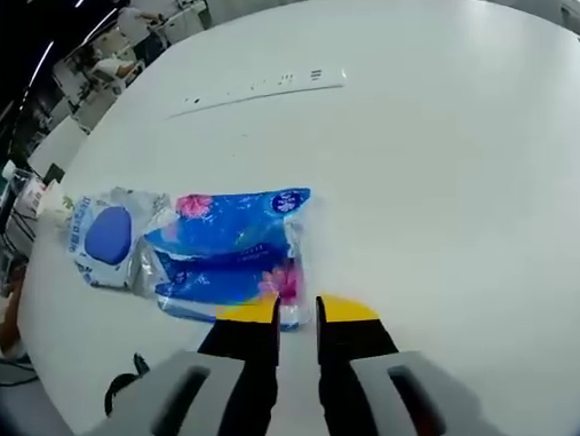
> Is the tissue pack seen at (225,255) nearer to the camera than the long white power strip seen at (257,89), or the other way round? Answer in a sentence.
The tissue pack is closer to the camera.
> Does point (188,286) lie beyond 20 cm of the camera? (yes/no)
No
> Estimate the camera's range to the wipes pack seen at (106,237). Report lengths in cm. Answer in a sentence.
I'd estimate 23.2 cm.
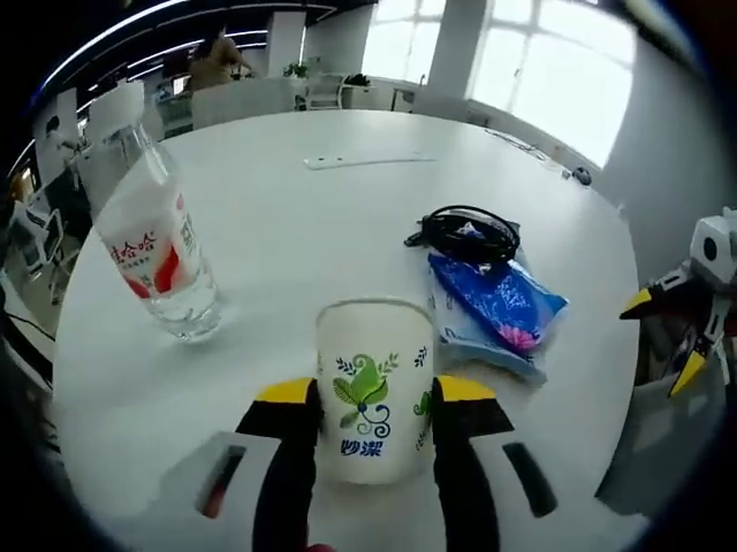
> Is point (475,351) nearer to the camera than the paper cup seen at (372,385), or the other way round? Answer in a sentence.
The paper cup seen at (372,385) is closer to the camera.
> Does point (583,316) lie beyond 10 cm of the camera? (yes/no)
Yes
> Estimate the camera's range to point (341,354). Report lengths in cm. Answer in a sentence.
I'd estimate 9.4 cm.
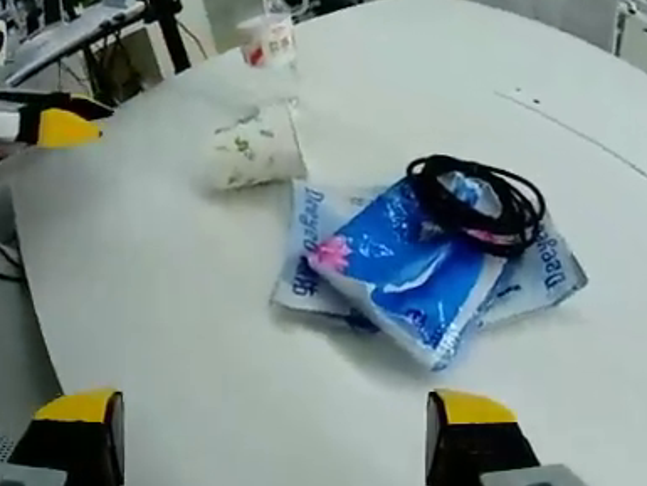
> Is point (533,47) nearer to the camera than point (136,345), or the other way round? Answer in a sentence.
Point (136,345) is closer to the camera.
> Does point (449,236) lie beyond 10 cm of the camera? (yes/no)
Yes
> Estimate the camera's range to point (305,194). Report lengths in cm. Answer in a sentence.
I'd estimate 26.1 cm.
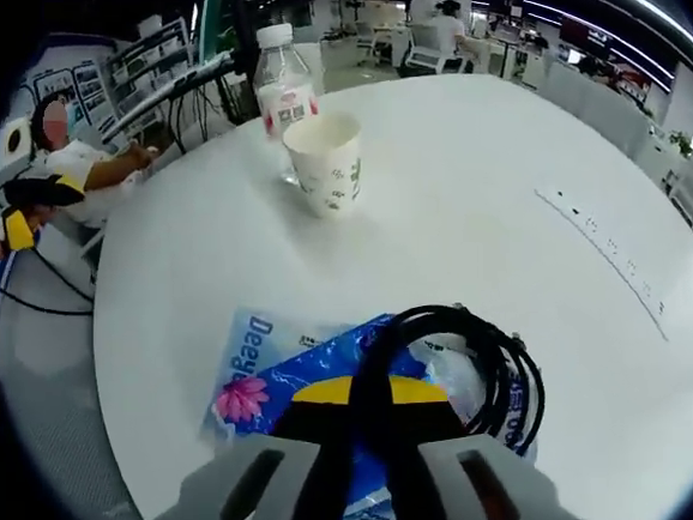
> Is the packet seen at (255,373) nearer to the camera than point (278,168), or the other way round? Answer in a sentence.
The packet seen at (255,373) is closer to the camera.
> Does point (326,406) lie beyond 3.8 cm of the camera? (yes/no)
Yes
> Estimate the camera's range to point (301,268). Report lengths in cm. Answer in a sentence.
I'd estimate 20.8 cm.
